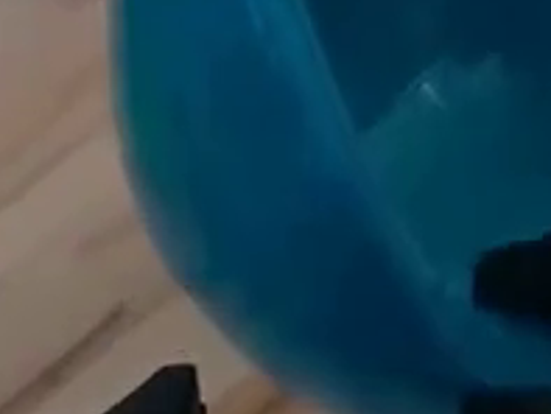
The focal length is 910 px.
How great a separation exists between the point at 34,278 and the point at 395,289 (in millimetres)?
254

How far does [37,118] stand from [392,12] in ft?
0.63

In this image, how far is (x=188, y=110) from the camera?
13.4cm

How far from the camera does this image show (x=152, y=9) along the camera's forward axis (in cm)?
13.8

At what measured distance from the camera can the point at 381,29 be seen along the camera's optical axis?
22.7 centimetres

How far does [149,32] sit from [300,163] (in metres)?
0.03

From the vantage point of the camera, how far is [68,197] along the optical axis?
1.199 ft

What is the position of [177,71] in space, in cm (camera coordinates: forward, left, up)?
(13.4, 1.4, 2.0)

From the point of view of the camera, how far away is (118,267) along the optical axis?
0.36 meters

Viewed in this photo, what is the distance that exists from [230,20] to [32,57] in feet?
0.91

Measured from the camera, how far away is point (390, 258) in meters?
0.12

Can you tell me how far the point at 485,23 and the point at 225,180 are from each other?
133 millimetres

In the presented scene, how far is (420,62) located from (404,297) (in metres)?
0.12

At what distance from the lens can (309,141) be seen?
0.401ft

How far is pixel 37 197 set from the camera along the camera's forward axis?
0.36 metres

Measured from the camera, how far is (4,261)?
1.163 ft

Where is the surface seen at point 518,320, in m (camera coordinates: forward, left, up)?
(0.204, -0.055, -0.026)

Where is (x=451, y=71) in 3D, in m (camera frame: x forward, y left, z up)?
(0.242, -0.047, 0.036)
